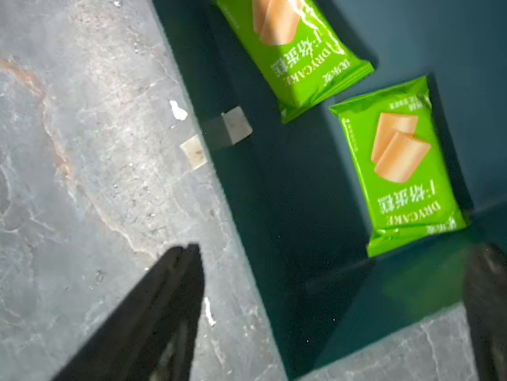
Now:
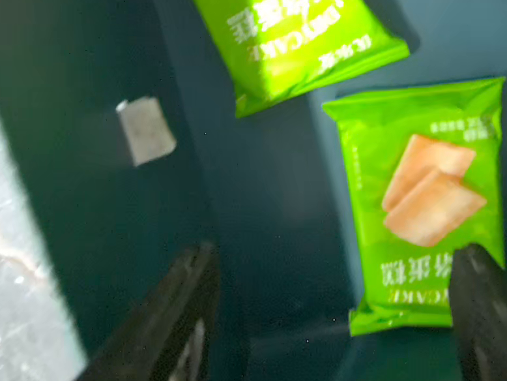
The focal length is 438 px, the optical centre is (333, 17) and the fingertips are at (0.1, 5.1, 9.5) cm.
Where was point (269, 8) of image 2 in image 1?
[292, 55]
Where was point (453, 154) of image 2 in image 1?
[405, 120]
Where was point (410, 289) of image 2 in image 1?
[398, 214]
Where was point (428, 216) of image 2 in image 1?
[399, 162]
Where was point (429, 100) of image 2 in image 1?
[388, 93]
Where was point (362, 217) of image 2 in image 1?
[361, 170]
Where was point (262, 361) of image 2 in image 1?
[314, 294]
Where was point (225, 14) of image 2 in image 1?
[269, 62]
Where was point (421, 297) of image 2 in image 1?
[406, 218]
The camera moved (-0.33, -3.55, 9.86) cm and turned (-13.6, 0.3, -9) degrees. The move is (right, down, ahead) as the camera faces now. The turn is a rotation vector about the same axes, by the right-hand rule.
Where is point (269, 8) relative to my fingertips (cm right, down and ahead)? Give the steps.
In image 1: (292, 55)
Lens distortion: small, but non-square pixels can throw off triangulation
Depth ≈ 11.9 cm
Right of the camera = (x − centre x) × depth / focal length = (269 − 333) × 11.9 / 438 = -1.7 cm
Down from the camera = (y − centre y) × depth / focal length = (8 − 17) × 11.9 / 438 = -0.2 cm
From the fingertips = (right, down, depth) − fingertips = (-1.7, -0.2, 11.9) − (0.1, 5.1, 9.5) = (-1.8, -5.3, 2.4) cm
Would closing now pinch that exact spot? no
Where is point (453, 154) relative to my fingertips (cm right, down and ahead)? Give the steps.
In image 1: (405, 120)
Lens distortion: small
With the camera's turn undone = (405, 120) rotated by (13.6, -0.3, 9) degrees = (392, 24)
Shift in y = 24 − 154 = -130 px
Pixels from centre = 24 − 17 = 7 px
Depth = (focal length × move down − pixels from centre × move ahead) / shift = (438 × (-3.55) − 7 × 9.86) / (-130) = (-1554.9 − 69.02) / (-130) = -1623.92 / (-130) = 12.5 cm
Right of the camera ≈ 3.4 cm
Down from the camera ≈ 3.6 cm
From the fingertips = (right, down, depth) − fingertips = (3.4, 3.6, 12.5) − (0.1, 5.1, 9.5) = (3.3, -1.5, 3.0) cm
Would closing now pinch that exact spot? no
